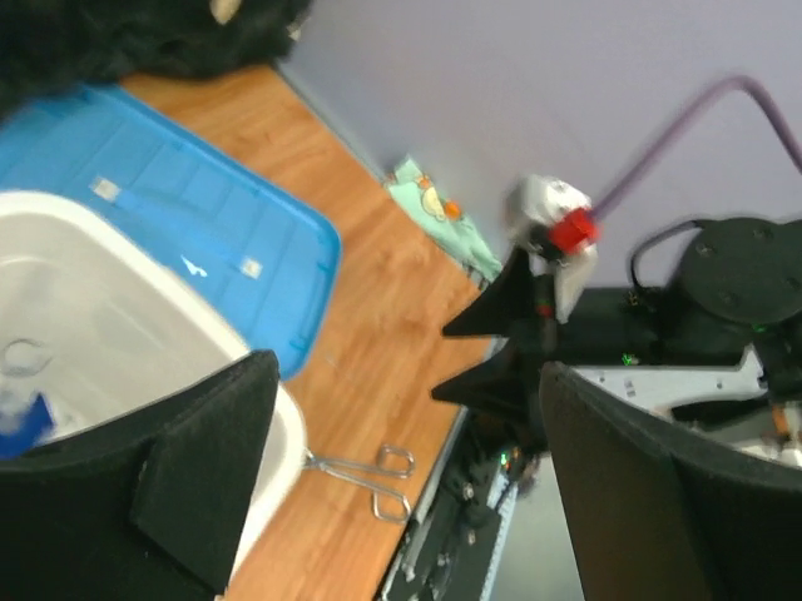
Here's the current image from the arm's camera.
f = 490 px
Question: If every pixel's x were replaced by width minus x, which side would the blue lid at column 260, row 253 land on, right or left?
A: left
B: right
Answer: B

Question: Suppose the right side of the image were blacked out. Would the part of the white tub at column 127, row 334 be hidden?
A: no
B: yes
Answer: A

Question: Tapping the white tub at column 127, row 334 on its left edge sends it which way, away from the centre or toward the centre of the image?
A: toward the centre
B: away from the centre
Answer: A

